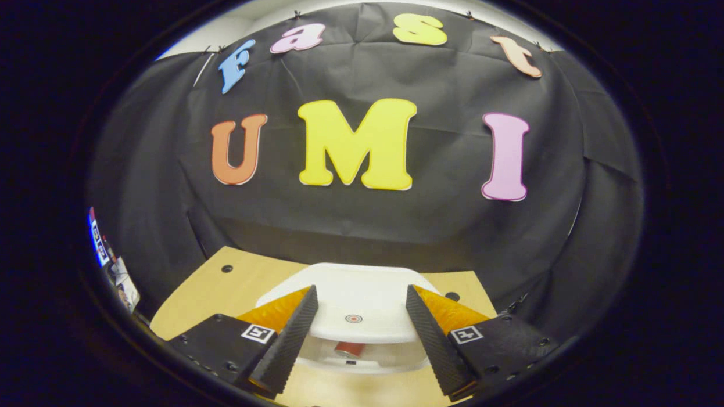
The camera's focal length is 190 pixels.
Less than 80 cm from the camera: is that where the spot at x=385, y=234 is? Yes
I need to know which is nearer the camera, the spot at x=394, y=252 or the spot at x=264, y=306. The spot at x=264, y=306
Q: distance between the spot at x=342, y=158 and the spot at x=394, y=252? 38.4 cm
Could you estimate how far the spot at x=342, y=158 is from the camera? 53.1 cm
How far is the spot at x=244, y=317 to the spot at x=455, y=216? 57.3 cm
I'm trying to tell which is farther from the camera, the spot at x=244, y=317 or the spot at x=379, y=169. The spot at x=379, y=169
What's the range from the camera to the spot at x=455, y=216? 51.9 cm
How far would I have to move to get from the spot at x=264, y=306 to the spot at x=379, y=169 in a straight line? 48.5 cm
